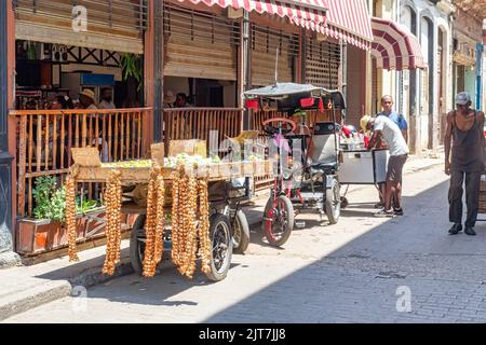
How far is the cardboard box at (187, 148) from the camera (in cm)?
725.4
